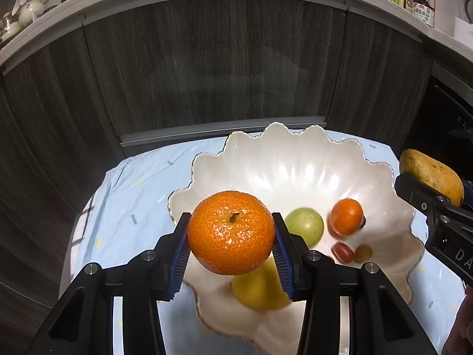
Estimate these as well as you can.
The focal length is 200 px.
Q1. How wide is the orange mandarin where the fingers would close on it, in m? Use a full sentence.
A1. The real width of the orange mandarin is roughly 0.043 m.

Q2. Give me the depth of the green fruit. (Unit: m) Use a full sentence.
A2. The green fruit lies at roughly 0.188 m from the camera.

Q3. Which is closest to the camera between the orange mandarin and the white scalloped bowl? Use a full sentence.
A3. Of the orange mandarin and the white scalloped bowl, the camera is closer to the orange mandarin.

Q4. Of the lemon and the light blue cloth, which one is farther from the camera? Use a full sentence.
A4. In terms of distance to the camera, between the light blue cloth and the lemon the larger belongs to the light blue cloth.

